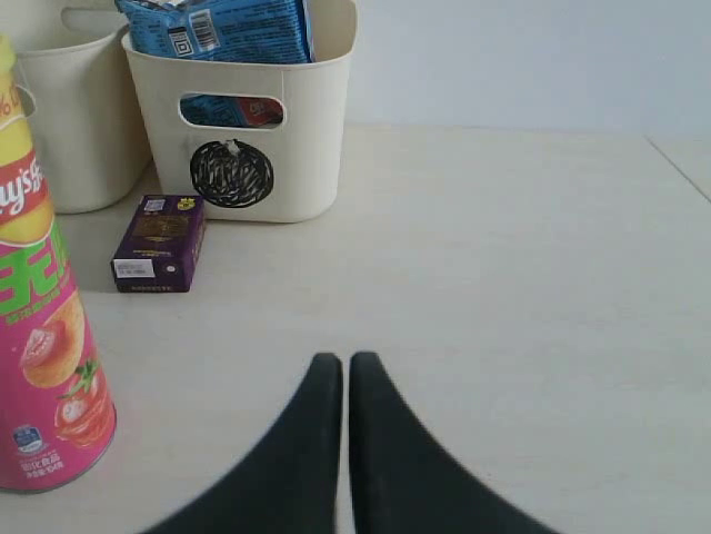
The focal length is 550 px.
Lateral shift needed to align the end effector with the tall pink chip can? Round it. Spell it out.
Thirteen centimetres to the left
distance from fingertips to the circle bin at [294, 156]? Round it. Spell it out.
Thirty-three centimetres
Is the dark purple carton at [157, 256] leftward or rightward of the gripper?
Left
Teleop check — nudging the hand 50 centimetres forward, would it still be short of the dark purple carton? Write 1 for yes and 0 for no.
0
If I'm looking through this camera, how far away is the tall pink chip can? Round it. Spell it out.
Twenty-five centimetres
